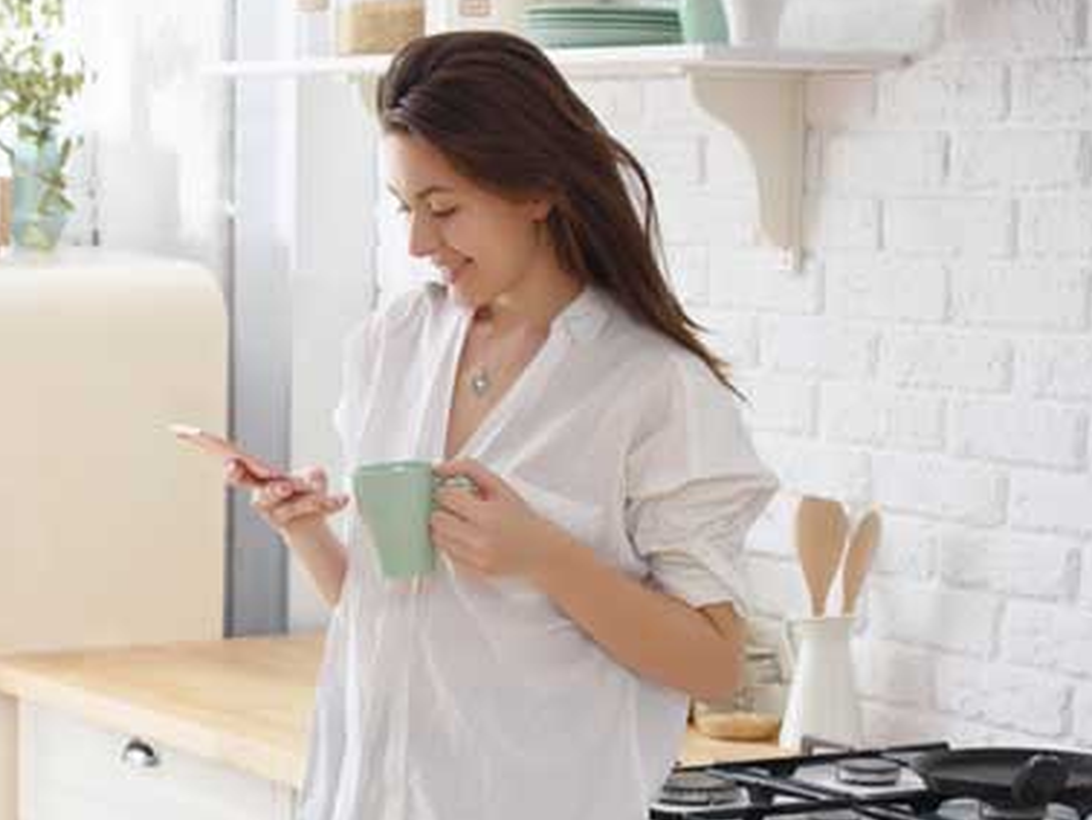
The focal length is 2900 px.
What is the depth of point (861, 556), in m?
3.166
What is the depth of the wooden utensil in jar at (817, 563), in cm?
317.6
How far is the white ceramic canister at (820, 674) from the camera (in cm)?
312.9
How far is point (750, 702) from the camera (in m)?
3.314
